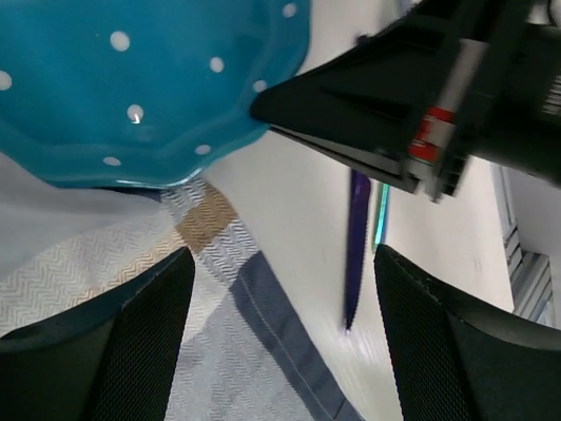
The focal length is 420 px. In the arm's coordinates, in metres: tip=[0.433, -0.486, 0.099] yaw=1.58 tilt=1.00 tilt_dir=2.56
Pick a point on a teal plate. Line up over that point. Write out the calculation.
Teal plate: at (107, 65)
Spot straight below the gripper: (183, 223)
Offset right in the image ≈ -0.033 m
Offset up in the image ≈ 0.071 m
Image right, in the arm's axes = (cos(yaw), sin(yaw)) = (cos(1.58), sin(1.58)) = (-0.009, 1.000)
Image up, in the arm's axes = (-sin(yaw), cos(yaw)) = (-1.000, -0.009)
Move = offset right × image right + offset up × image up = -0.033 × (-0.009, 1.000) + 0.071 × (-1.000, -0.009) = (-0.071, -0.034) m
Target = tip + move = (0.433, -0.486) + (-0.071, -0.034) = (0.362, -0.520) m
Length of the move = √((-0.071)² + (-0.034)²) = 0.079 m
Lined up already (within 0.02 m)? 0.079 ≥ 0.02, so no
